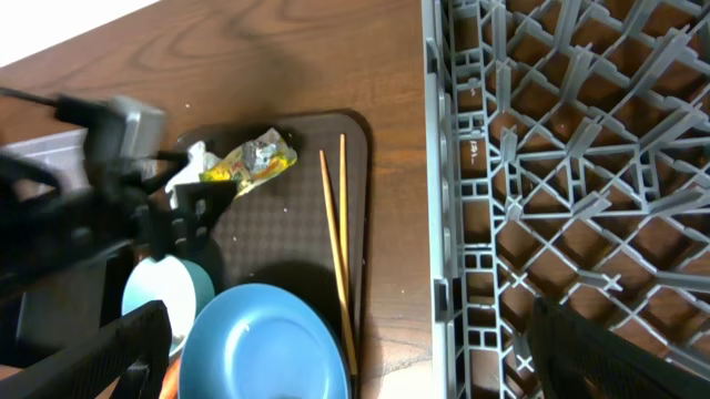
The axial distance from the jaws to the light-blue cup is 29.8cm.
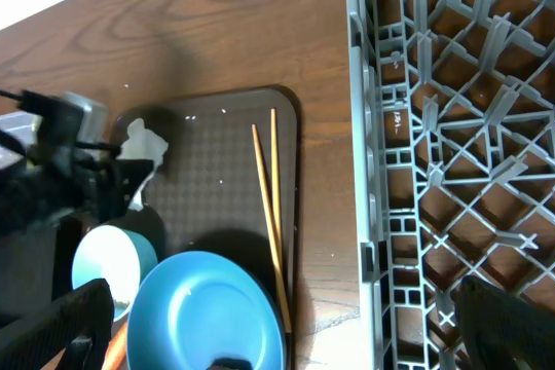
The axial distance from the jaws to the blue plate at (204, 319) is 22.8cm.
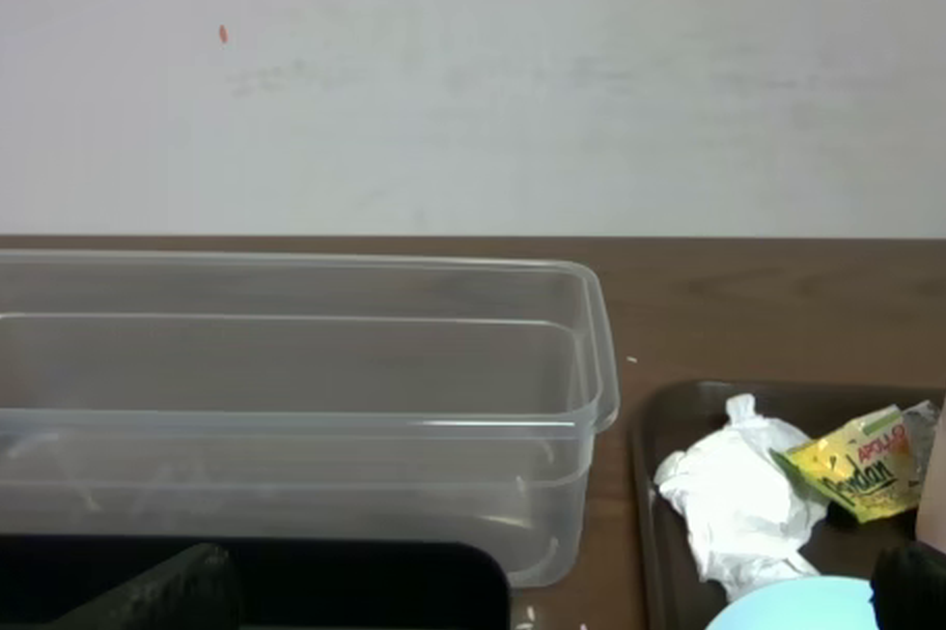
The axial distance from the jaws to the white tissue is 17.1cm.
